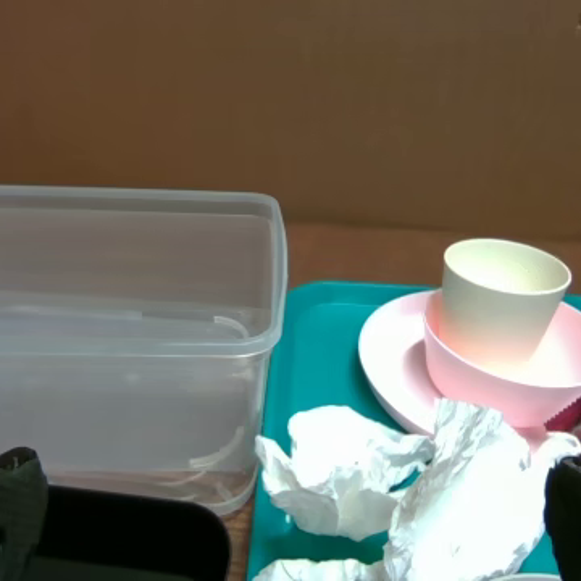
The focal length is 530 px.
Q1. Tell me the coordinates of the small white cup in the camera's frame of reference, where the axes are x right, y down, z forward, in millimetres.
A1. [138, -17, 354]

